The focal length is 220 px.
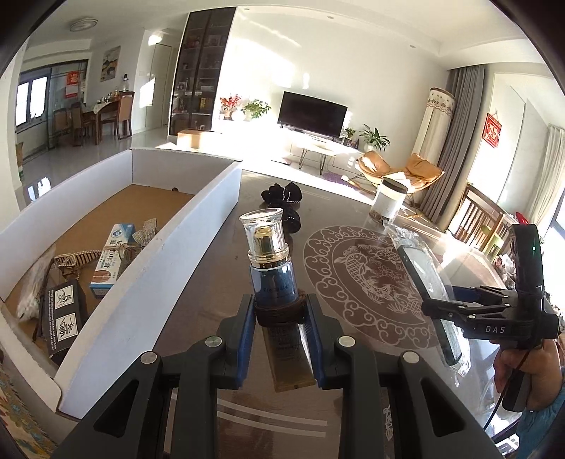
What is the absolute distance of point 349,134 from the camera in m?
2.653

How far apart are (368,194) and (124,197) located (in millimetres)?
2539

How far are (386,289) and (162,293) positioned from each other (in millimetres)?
347

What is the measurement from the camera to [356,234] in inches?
19.00

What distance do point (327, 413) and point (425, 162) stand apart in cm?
266.8

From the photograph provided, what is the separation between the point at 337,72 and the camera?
2188 millimetres

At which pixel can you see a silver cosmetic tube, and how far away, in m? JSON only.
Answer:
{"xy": [271, 279], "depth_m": 0.102}

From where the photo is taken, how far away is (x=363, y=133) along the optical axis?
258.3 cm

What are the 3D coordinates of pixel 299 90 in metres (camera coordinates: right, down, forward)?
(0.317, -2.151, 2.455)

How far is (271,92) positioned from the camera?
2.539 metres

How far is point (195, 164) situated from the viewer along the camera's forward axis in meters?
0.443

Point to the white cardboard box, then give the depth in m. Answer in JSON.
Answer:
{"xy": [183, 240], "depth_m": 0.239}

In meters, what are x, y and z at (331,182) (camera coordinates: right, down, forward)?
(0.656, -0.742, 2.466)

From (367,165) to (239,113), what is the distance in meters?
1.979

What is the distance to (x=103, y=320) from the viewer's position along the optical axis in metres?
0.109

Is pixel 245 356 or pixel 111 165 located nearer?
pixel 245 356

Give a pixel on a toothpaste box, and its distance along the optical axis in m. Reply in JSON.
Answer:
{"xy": [111, 258], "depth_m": 0.229}

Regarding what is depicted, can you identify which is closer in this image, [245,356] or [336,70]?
[245,356]

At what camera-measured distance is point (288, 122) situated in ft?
8.934

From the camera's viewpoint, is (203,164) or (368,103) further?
(368,103)
